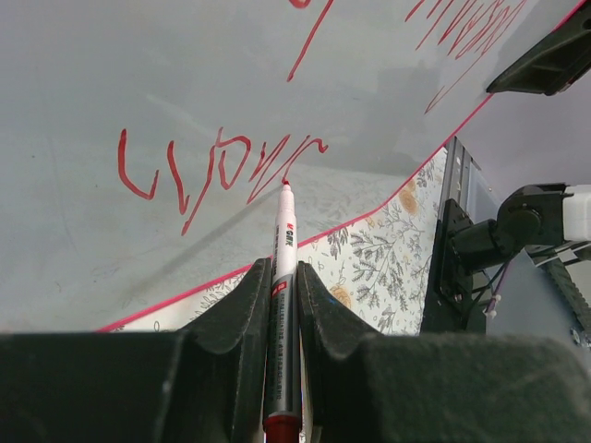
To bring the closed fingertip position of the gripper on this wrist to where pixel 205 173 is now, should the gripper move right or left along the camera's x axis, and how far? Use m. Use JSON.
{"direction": "left", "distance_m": 0.031}

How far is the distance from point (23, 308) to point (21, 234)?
0.046 metres

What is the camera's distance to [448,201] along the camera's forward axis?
0.571 meters

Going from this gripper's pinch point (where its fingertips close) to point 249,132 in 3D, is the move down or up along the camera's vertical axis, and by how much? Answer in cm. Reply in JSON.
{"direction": "up", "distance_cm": 5.3}

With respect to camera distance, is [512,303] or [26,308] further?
[512,303]

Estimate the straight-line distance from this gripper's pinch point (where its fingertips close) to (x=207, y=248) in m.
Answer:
0.069

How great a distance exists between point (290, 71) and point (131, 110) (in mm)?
56

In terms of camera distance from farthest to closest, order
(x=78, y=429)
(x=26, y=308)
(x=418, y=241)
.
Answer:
(x=418, y=241) → (x=26, y=308) → (x=78, y=429)

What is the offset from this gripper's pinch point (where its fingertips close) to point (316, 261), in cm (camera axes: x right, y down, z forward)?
(2.7, 1.6, 18.6)

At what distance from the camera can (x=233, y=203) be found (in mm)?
177

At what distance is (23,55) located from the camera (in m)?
0.069

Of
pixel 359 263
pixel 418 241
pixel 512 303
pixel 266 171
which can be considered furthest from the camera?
pixel 512 303

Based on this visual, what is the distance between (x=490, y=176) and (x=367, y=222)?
1.550 ft

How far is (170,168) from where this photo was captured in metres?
0.126

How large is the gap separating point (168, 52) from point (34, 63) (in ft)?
0.095

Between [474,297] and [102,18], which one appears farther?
[474,297]

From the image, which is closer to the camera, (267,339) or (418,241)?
(267,339)

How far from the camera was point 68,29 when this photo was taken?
7.0 centimetres

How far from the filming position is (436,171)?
59.6 cm

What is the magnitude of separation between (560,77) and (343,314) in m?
0.362

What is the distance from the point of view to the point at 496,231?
1.491ft

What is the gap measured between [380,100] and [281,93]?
0.080m

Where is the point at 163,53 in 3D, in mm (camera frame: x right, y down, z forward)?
(-30, -42, 88)

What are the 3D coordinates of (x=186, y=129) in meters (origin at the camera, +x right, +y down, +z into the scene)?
(-0.032, -0.030, 0.115)

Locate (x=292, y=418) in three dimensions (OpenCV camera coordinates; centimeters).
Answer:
(0.1, 4.6, 8.5)

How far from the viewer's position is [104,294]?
16.8 centimetres

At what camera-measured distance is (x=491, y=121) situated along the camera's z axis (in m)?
0.671
